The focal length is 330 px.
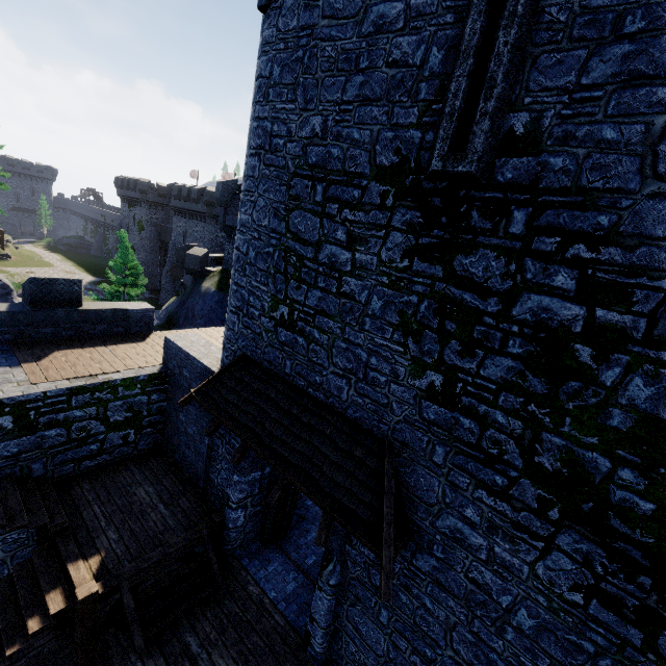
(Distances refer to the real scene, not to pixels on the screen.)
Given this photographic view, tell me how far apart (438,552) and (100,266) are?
77221mm

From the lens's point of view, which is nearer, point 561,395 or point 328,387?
point 561,395

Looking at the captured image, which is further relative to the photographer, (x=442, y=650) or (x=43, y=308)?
(x=43, y=308)

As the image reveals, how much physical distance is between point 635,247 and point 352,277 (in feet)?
12.3

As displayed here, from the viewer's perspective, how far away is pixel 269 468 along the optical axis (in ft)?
29.9

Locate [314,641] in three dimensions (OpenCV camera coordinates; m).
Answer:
(-0.38, 6.52, 7.04)

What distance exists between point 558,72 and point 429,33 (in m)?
1.97

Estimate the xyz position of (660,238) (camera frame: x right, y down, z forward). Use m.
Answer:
(3.40, -0.98, 3.46)

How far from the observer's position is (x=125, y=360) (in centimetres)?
1055

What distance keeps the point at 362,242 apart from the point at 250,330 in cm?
364

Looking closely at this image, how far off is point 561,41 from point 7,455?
1299cm

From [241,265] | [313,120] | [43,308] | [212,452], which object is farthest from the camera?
[43,308]

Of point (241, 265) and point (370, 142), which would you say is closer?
point (370, 142)

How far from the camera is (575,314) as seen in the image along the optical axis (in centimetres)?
396

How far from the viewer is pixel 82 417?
29.8 ft

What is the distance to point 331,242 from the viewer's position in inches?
244

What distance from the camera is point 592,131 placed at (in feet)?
12.2

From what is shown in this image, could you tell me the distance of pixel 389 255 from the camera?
17.9ft

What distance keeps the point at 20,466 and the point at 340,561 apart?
8.26 metres

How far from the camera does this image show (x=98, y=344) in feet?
36.8

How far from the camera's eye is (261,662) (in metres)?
6.98

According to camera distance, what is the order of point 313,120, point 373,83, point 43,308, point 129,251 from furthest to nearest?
point 129,251 → point 43,308 → point 313,120 → point 373,83

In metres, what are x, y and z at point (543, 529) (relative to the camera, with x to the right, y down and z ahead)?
(2.76, 2.57, 4.36)
